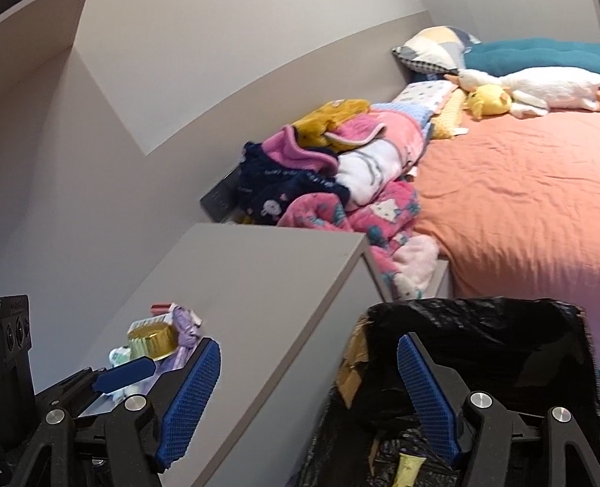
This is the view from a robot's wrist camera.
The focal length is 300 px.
Estimate depth: the spot at (314, 328). Answer in a sentence.
From where the picture was taken, the spot at (314, 328) is about 34.0 cm away.
Which is further into the scene, the spot at (499, 119) or the spot at (392, 442)? Answer in a sentence.
Ranking the spot at (499, 119) and the spot at (392, 442) by depth, the farther comes out as the spot at (499, 119).
So how far is the spot at (314, 328) from the spot at (427, 372)? Answer in a sentence.
Going straight from the spot at (314, 328) to the spot at (427, 372) covers 26.2 cm.
What margin of depth does the spot at (371, 163) have over the spot at (427, 372)? Answer in a sentence.
The extra depth of the spot at (371, 163) over the spot at (427, 372) is 68.0 cm.
Please tell me the depth of the spot at (100, 198) as seen from the camera. Answer in a sentence.
The range from the camera to the spot at (100, 198) is 55.6 cm.
Please tell me the depth of the spot at (541, 179) as seen from the camera. Answer in a sentence.
Along the camera's viewing axis, the spot at (541, 179) is 65.5 cm out.
Distance, the spot at (392, 442) to the spot at (100, 198)? Answer in a sentence.
Measured point to point, the spot at (392, 442) and the spot at (100, 198) are 75.2 cm apart.
